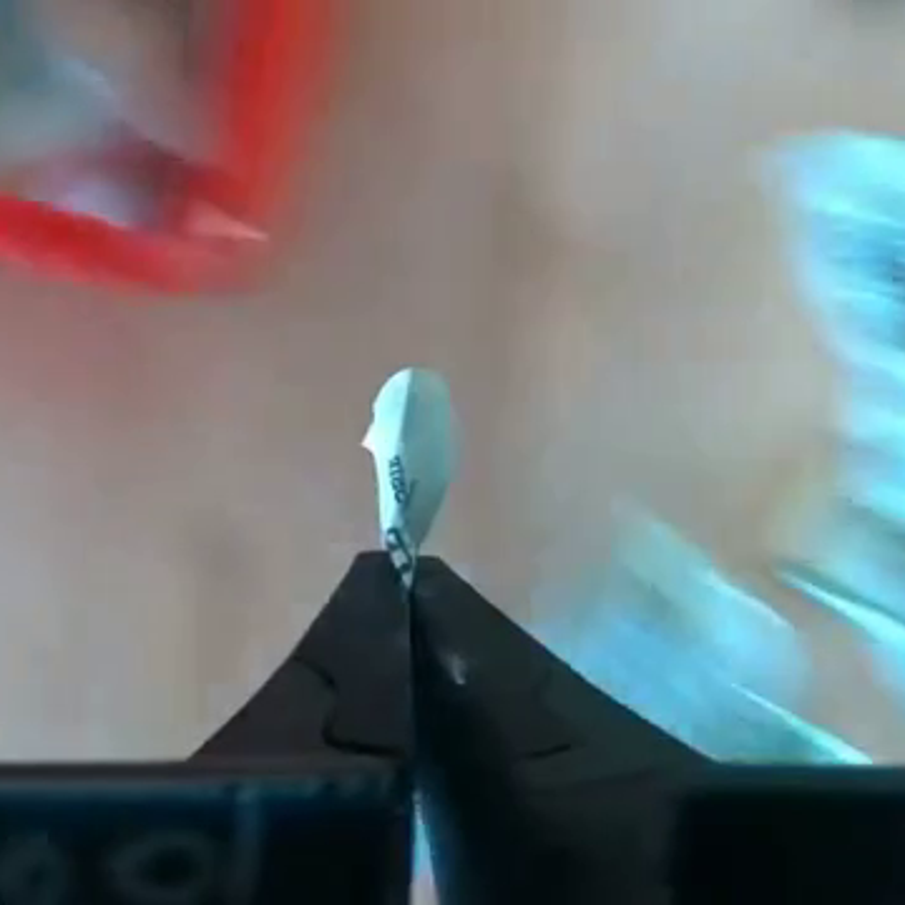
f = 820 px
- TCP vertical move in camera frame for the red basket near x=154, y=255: Up.
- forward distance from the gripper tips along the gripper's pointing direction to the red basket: 3cm.
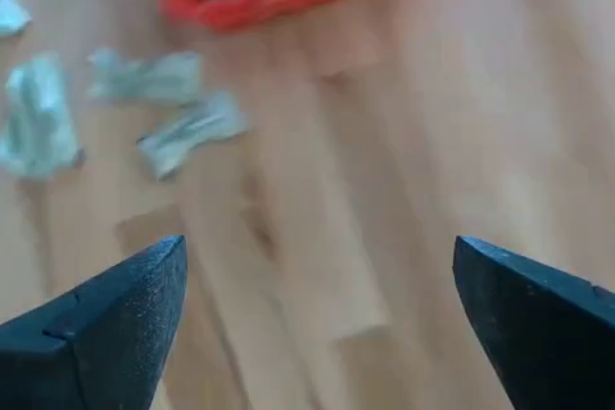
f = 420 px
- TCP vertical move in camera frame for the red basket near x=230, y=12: Up.
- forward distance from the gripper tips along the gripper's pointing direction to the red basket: 12cm.
